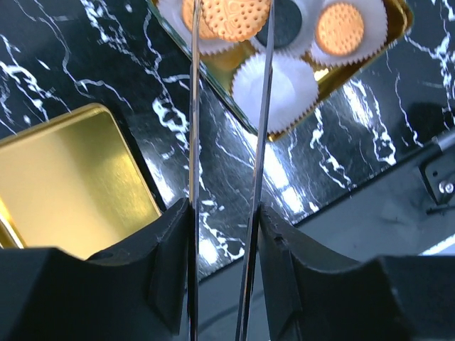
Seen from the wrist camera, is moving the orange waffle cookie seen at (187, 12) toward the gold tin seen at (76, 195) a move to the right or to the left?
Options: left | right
left

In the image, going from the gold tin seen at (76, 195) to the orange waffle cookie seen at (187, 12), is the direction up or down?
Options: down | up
up

